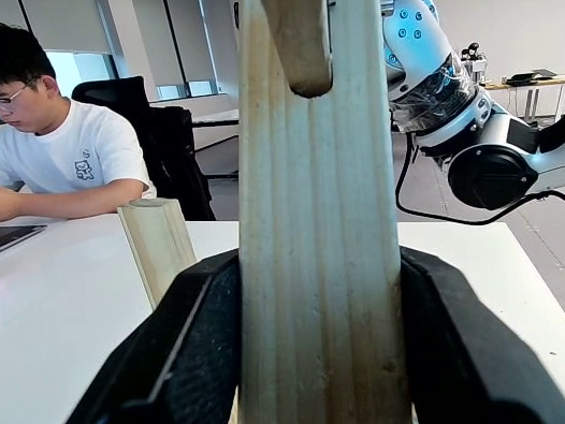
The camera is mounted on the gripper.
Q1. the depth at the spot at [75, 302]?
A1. 56.1 cm

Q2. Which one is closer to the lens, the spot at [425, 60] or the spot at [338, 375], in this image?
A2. the spot at [338, 375]

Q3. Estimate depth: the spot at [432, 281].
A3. 6.2 cm

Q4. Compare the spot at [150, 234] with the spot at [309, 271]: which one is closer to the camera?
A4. the spot at [309, 271]

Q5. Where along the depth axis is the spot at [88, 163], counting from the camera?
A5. 108.2 cm

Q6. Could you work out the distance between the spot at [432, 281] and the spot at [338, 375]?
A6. 3.1 cm

